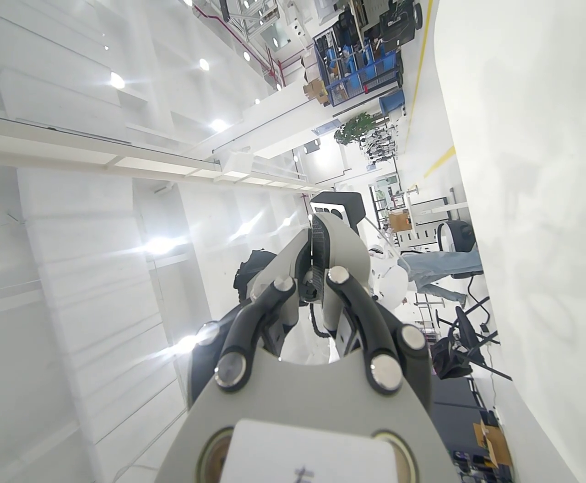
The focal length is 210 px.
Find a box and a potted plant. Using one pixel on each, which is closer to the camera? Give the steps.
Box: at (399, 222), depth ~ 274.3 cm
Potted plant: at (363, 123), depth ~ 526.7 cm
Depths: 274.3 < 526.7
Answer: box
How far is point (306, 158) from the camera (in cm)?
748.1
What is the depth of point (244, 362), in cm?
6.0
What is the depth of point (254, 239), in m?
5.856
